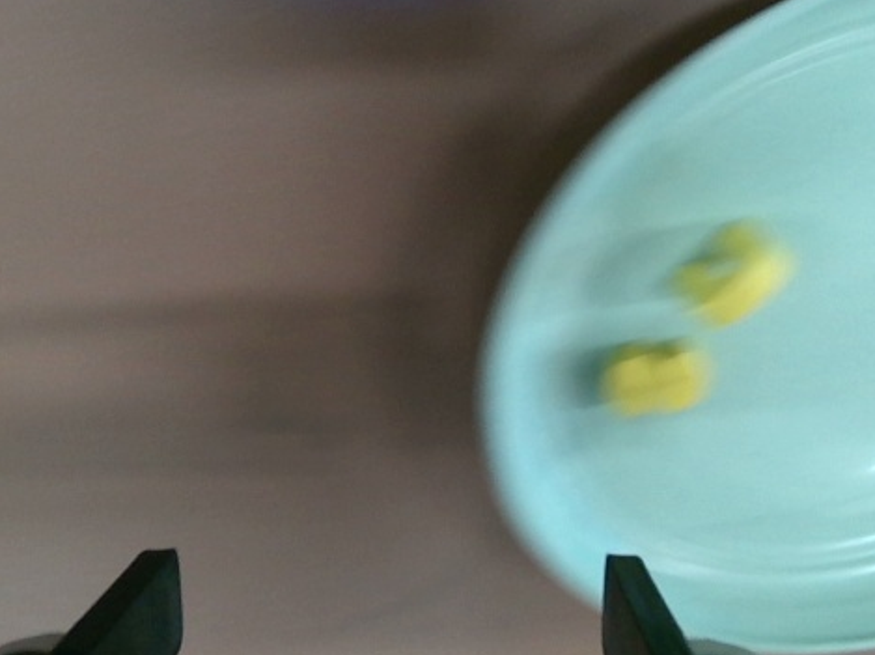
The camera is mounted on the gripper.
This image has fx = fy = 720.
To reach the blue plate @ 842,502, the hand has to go right.
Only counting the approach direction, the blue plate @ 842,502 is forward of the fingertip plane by 5.4 centimeters.
